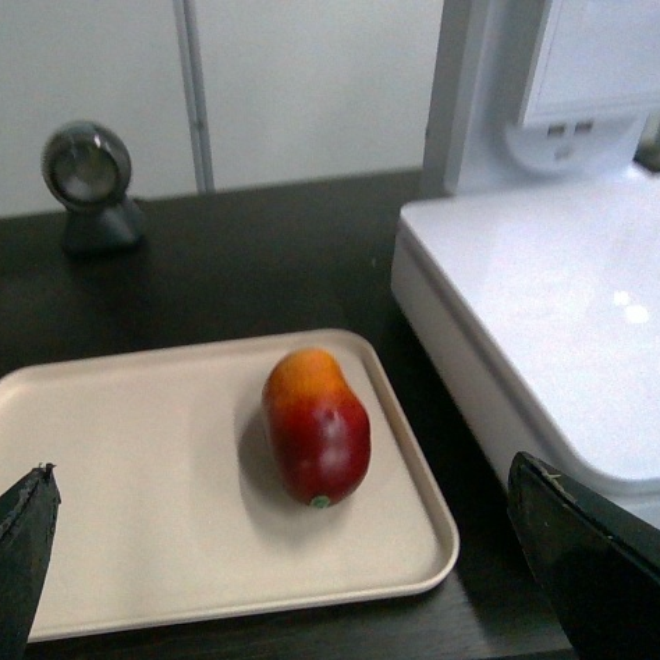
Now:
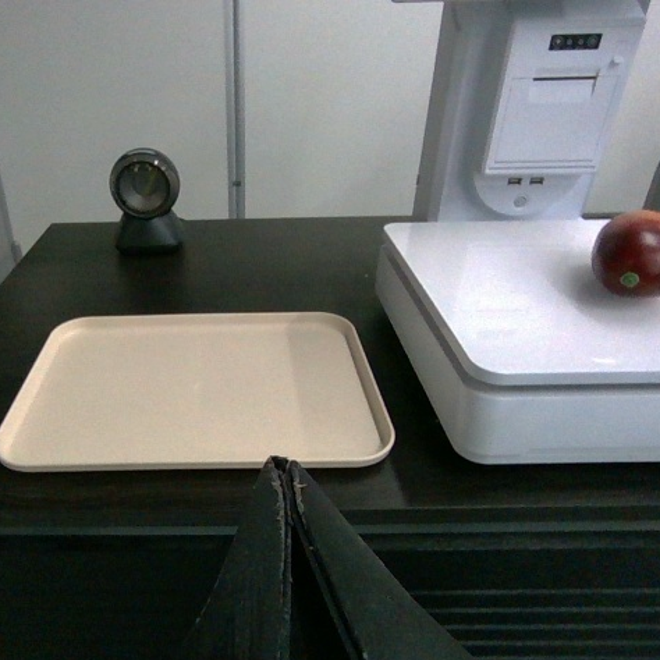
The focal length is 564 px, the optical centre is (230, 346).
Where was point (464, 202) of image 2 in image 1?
[491, 160]
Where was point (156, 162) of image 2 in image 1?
[98, 141]
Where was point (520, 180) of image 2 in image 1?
[563, 127]
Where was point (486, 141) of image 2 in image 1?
[524, 83]
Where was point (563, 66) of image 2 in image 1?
out of view
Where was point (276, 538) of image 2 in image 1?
on the gripper
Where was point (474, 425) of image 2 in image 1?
hidden
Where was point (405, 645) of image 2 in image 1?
on the gripper
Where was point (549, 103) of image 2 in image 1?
[610, 23]
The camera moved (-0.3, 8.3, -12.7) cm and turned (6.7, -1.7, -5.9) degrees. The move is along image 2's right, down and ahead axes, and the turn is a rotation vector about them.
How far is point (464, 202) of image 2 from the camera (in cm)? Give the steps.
In image 1: (491, 160)
Lens distortion: small
With the camera's turn undone = (491, 160) rotated by (-6.7, 1.7, 5.9) degrees = (518, 256)
Disparity in x = 518 - 464 = 54 px
Pixels from centre = 518 - 230 = 288 px
Depth = (focal length × move right - pixels from centre × move ahead) / disparity = (564 × (-0.3) - 288 × (-12.7)) / 54 = (-169.2 - (-3657.6)) / 54 = 3488.4 / 54 = 64.6 cm
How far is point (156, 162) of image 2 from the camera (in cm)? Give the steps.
In image 1: (98, 141)
Lens distortion: small
With the camera's turn undone = (98, 141) rotated by (-6.7, 1.7, 5.9) degrees = (137, 203)
Disparity in y = 203 - 162 = 41 px
Pixels from centre = 203 - 346 = -143 px
Depth = (focal length × move down - pixels from centre × move ahead) / disparity = (564 × 8.3 - (-143) × (-12.7)) / 41 = (4681.2 - 1816.1) / 41 = 2865.1 / 41 = 69.9 cm
